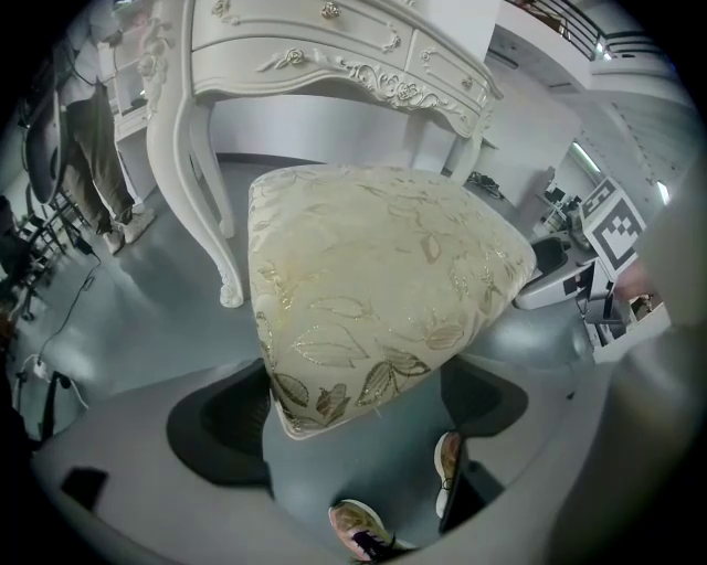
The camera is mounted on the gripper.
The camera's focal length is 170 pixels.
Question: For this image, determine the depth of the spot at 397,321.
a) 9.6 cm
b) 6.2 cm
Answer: a)

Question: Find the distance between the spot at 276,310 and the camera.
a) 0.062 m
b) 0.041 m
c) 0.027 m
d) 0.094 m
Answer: d)

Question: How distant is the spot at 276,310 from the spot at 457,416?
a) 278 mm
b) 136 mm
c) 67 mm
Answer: b)

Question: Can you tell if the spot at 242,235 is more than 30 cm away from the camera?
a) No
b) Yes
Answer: b)

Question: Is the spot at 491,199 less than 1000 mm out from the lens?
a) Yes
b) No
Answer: b)

